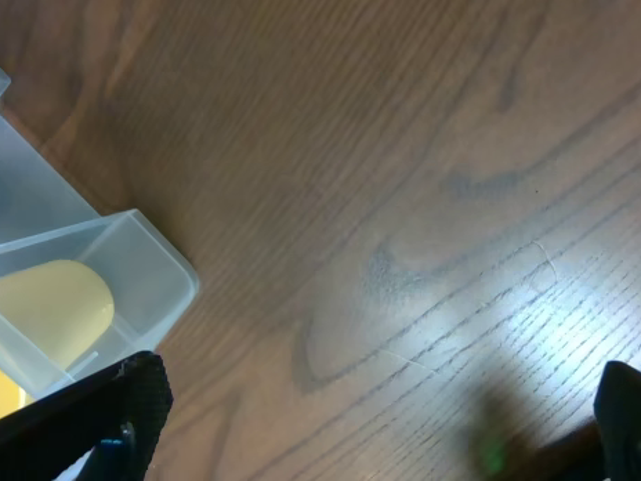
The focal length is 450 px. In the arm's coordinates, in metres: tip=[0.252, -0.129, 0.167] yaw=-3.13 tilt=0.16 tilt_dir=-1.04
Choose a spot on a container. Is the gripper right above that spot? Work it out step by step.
Container: pixel (37, 243)
Where the gripper would land: (402, 205)
Error right in the image ≈ -0.240 m
Error up in the image ≈ -0.033 m
Image right, in the arm's axes = (cos(yaw), sin(yaw)) = (cos(-3.13), sin(-3.13)) = (-1.000, -0.012)
Image up, in the arm's axes = (-sin(yaw), cos(yaw)) = (0.012, -1.000)
Move = error right * image right + error up * image up = -0.240 * (-1.000, -0.012) + (-0.033) * (0.012, -1.000) = (0.240, 0.036) m
Target = tip + move = (0.252, -0.129) + (0.240, 0.036) = (0.492, -0.093) m
Distance to move = sqrt(0.240^2 + 0.036^2) = 0.243 m
Lined up (within 0.02 m)? 0.243 >= 0.02, so no
